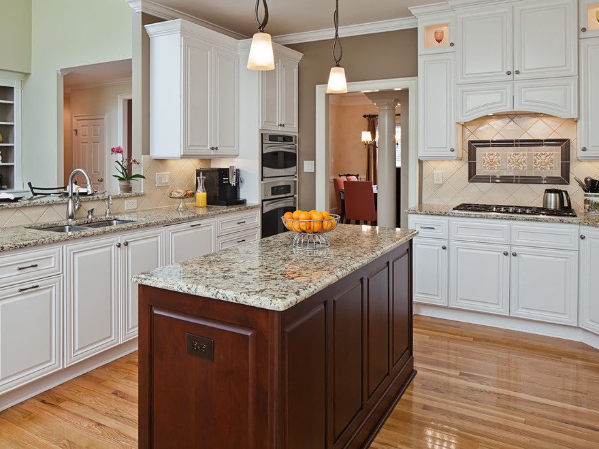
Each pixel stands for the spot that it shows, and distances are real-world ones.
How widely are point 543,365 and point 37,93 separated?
6.67 metres

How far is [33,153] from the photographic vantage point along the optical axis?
6773 mm

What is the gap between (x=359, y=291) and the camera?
2.30m

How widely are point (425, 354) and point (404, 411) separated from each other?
0.87 m

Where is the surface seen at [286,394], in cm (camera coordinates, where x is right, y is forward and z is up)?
(-4, 165, -56)

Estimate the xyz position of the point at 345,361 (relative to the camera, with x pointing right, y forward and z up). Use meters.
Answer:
(0.20, 2.16, -0.59)

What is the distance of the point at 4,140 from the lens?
6.99 meters

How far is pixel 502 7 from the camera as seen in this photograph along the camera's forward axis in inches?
159

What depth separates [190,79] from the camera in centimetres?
425

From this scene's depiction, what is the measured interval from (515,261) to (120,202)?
322 cm

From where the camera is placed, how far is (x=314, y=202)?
5504 mm

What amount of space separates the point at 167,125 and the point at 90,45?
8.08 feet

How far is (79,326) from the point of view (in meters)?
3.07

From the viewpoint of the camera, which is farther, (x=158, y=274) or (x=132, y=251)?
(x=132, y=251)

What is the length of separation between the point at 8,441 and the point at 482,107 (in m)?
3.99

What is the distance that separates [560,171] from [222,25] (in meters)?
3.44

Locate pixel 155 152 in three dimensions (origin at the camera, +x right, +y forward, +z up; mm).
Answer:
(-1265, 4366, 637)

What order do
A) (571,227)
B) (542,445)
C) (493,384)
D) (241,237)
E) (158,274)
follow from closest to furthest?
(158,274)
(542,445)
(493,384)
(571,227)
(241,237)

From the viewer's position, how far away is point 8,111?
6.97 m

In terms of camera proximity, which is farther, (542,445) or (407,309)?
(407,309)

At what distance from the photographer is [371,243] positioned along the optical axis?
104 inches

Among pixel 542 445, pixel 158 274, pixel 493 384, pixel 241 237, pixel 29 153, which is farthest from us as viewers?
pixel 29 153
